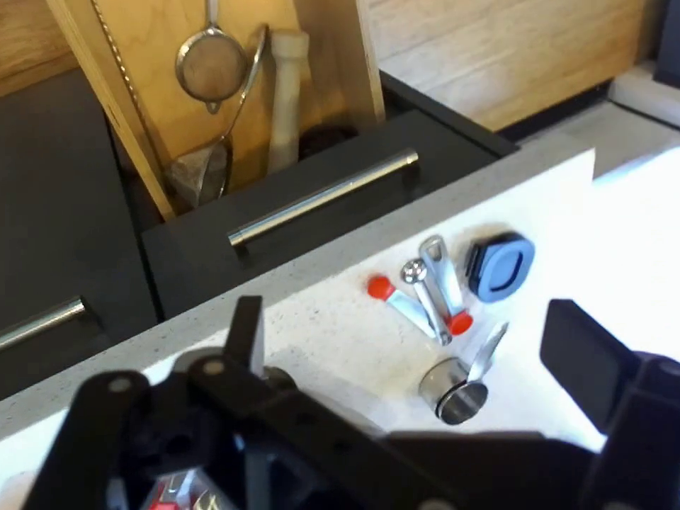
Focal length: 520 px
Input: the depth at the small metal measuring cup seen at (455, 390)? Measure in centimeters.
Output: 46.6 cm
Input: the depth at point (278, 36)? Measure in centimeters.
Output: 54.3 cm
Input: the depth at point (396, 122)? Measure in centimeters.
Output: 53.0 cm
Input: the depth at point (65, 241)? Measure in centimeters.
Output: 45.4 cm
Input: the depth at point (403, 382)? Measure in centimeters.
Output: 48.0 cm
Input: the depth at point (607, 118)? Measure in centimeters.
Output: 167.3 cm
